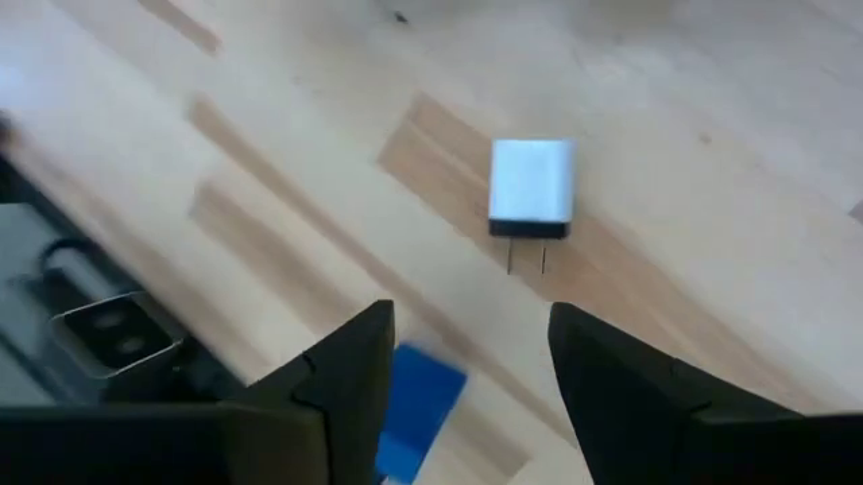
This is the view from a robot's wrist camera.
Before grasping, in my camera's picture, do I need to go up or down to point straight at the white plug block at (531, 182)?
Up
how far left-right is the white plug block at (531, 182) relative to the hand
Give it in centimeters.
Right by 2.3 centimetres
Along the gripper's forward direction, how far do the fingertips have left to the white plug block at (531, 182) (centimeters)?
5.2 centimetres
